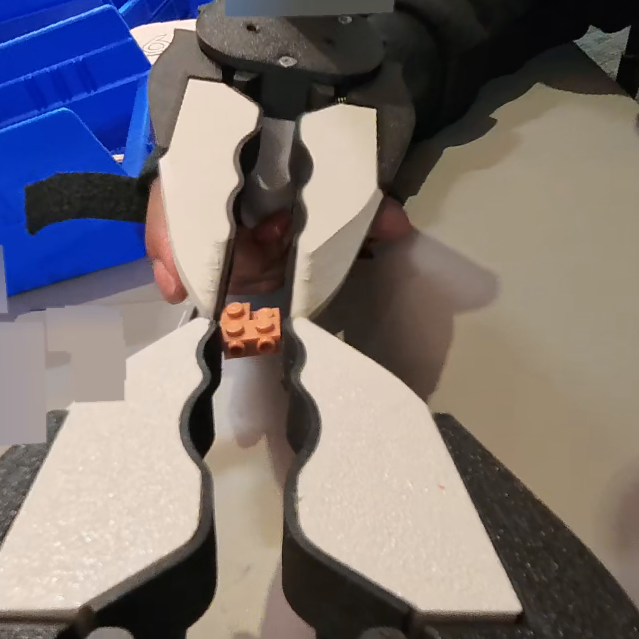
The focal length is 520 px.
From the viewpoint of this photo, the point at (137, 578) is 2.4 inches away.
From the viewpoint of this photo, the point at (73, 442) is 3.2 inches away.
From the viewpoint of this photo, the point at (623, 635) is 2.4 inches away.
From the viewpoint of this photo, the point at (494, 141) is 13.8 inches away.
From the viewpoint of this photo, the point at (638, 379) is 8.2 inches away.
